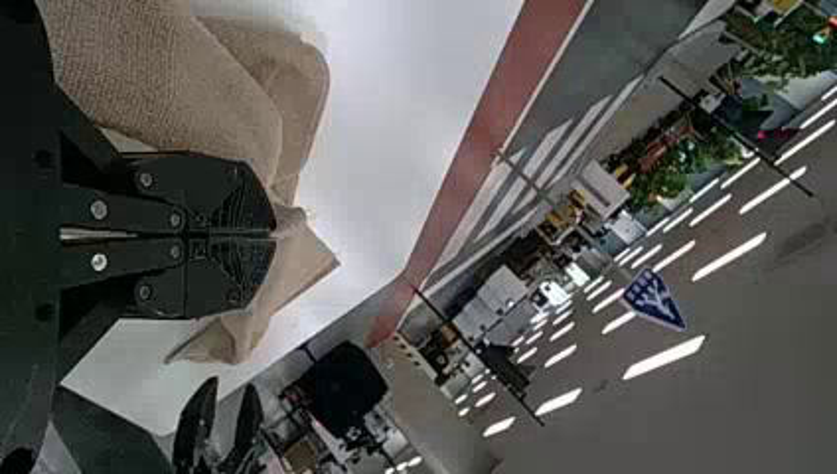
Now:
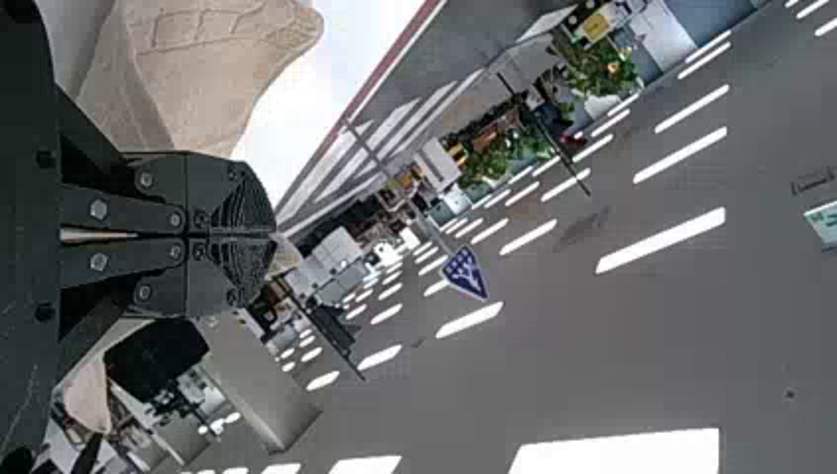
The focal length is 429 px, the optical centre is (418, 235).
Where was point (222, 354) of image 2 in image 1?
[400, 395]
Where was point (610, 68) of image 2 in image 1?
[818, 38]
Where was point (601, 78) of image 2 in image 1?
[804, 53]
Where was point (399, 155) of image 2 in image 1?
[557, 184]
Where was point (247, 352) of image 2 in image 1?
[423, 392]
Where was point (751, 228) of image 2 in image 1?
out of view
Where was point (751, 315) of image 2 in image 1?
out of view
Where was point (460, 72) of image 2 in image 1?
[615, 83]
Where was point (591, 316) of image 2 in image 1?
out of view
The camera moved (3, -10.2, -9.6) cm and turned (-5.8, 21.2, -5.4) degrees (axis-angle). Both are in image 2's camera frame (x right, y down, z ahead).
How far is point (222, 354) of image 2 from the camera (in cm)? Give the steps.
Match in image 1: (400, 395)
Lens distortion: small
Corrected for the turn = (400, 395) rotated by (5.8, -21.2, 5.4) degrees = (220, 349)
Parallax in y = 349 - 354 = -5 px, too small to triangulate
Estimated depth ≈ 649.4 cm
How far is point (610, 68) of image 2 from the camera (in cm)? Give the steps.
Match in image 1: (818, 38)
Lens distortion: small
Corrected for the turn = (818, 38) rotated by (5.8, -21.2, 5.4) degrees = (613, 60)
Parallax in y = 60 - 68 = -8 px, too small to triangulate
Estimated depth ≈ 825.4 cm
